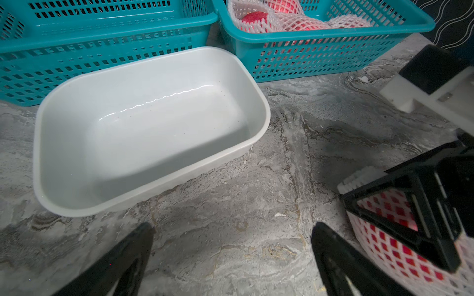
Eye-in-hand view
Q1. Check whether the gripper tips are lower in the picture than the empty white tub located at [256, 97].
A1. Yes.

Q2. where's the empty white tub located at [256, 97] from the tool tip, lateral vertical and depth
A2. 31 millimeters right, 35 millimeters up and 161 millimeters forward to reach the empty white tub located at [256, 97].

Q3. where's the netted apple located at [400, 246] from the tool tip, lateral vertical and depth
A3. 159 millimeters right, 69 millimeters down and 36 millimeters forward to reach the netted apple located at [400, 246].

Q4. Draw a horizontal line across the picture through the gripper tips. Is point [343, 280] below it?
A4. Yes.

